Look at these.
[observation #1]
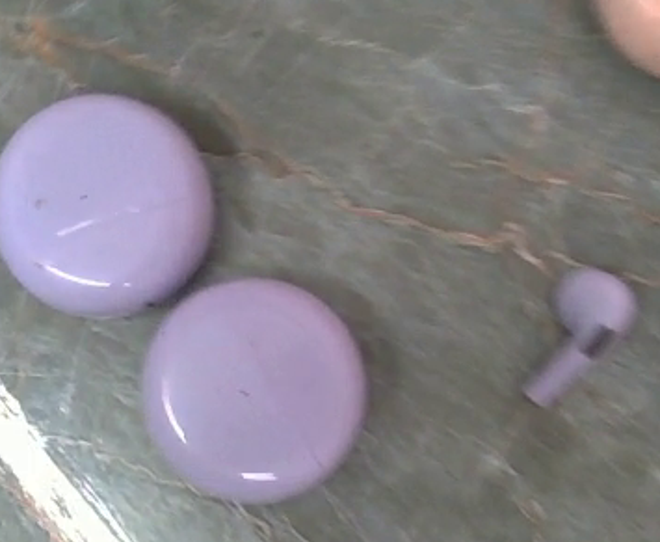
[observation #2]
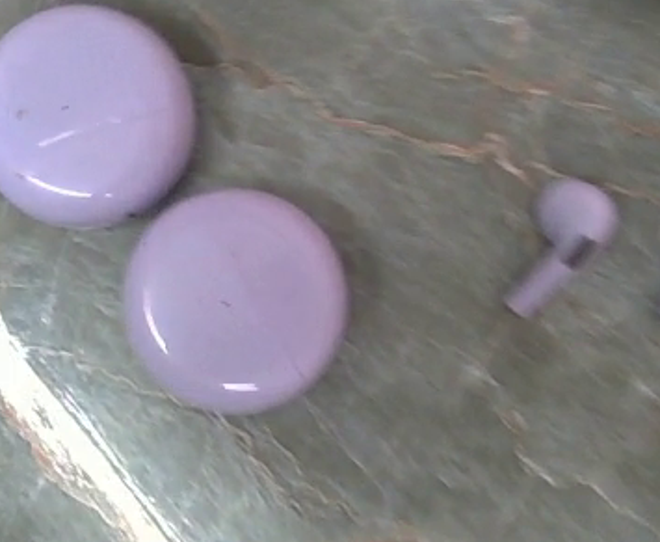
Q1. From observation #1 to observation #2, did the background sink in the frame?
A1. no

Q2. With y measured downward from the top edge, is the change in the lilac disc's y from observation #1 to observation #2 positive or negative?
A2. negative

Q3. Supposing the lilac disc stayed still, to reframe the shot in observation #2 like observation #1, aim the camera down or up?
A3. up

